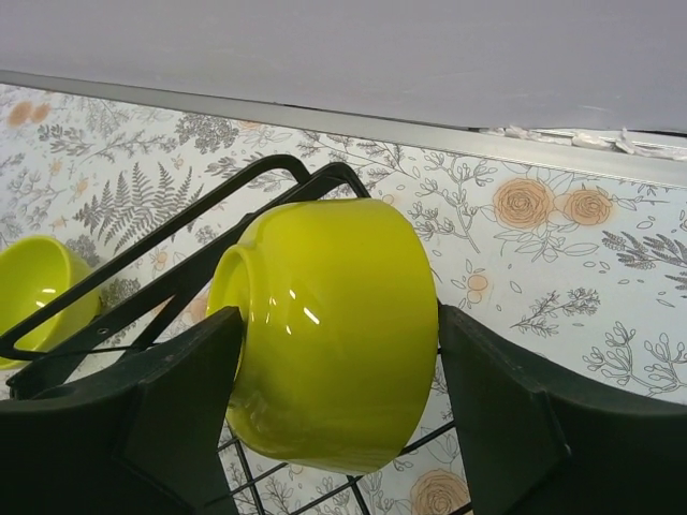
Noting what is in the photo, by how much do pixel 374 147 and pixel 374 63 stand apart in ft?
0.207

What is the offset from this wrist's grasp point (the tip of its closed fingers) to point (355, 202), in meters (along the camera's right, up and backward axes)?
(0.006, 0.042, -0.014)

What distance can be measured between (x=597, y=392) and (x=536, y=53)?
0.248m

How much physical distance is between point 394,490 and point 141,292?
189 millimetres

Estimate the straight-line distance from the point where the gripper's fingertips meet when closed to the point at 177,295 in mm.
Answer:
116

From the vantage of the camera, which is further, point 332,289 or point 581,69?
point 581,69

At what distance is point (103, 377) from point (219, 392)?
42 millimetres

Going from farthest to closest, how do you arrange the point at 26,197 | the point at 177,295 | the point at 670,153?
the point at 26,197
the point at 670,153
the point at 177,295

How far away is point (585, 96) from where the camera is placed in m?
0.280

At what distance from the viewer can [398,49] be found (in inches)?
11.66

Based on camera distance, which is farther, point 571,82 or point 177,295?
point 571,82

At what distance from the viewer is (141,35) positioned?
40.0 centimetres

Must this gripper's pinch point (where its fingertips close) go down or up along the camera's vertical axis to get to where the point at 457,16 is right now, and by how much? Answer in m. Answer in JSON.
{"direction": "up", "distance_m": 0.168}

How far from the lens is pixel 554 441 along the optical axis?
69 mm

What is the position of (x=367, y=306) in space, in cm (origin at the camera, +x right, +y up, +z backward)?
(0.7, -1.3, -12.8)

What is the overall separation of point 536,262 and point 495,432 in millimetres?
206

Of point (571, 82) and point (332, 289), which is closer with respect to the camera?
point (332, 289)

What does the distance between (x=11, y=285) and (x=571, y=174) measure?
0.465 m

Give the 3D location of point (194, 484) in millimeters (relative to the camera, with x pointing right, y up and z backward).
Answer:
(-37, -55, -103)

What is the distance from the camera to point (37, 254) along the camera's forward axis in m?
0.362

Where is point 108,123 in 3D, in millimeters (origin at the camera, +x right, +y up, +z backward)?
(-264, 155, -469)

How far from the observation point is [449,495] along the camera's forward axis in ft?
0.814

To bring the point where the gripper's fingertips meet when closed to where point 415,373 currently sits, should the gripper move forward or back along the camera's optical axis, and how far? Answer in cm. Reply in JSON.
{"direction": "back", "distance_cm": 1.9}

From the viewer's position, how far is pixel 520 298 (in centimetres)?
27.2

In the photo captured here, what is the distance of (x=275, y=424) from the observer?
131 mm

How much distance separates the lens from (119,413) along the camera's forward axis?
68 millimetres

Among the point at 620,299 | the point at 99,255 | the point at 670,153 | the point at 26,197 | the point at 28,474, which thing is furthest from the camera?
the point at 26,197
